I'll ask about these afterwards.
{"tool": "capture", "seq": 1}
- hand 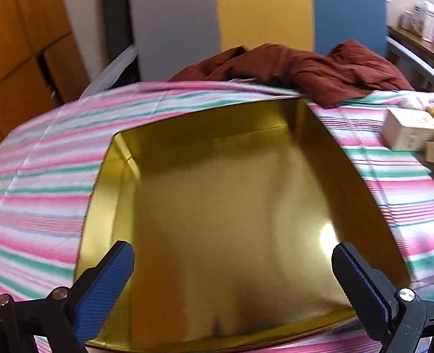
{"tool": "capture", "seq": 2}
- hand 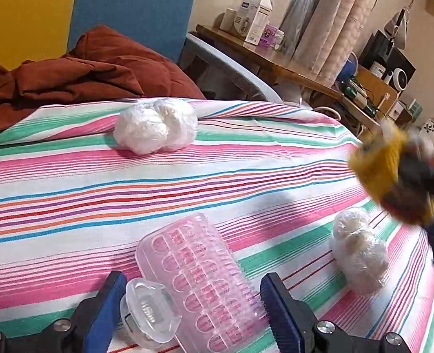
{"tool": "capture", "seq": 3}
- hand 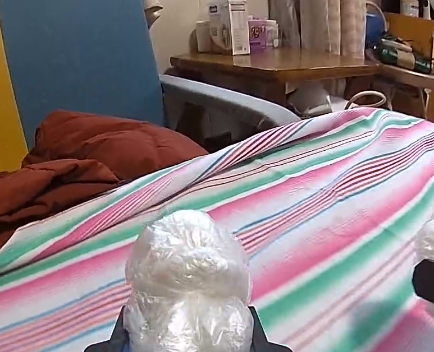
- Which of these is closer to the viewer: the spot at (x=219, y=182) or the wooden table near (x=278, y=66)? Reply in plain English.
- Closer: the spot at (x=219, y=182)
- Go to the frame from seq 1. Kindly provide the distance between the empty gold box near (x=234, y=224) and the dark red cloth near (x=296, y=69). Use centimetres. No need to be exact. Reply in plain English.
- 31 cm
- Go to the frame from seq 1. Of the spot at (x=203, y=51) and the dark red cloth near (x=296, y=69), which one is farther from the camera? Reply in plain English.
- That's the spot at (x=203, y=51).
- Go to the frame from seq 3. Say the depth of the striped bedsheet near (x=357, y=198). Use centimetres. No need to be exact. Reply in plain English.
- That's 31 cm.
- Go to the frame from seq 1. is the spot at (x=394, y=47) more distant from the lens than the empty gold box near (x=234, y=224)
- yes
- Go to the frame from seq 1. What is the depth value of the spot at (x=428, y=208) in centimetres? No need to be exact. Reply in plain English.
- Close to 21 cm.
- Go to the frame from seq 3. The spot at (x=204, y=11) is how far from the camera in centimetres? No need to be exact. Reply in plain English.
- Maybe 125 cm.
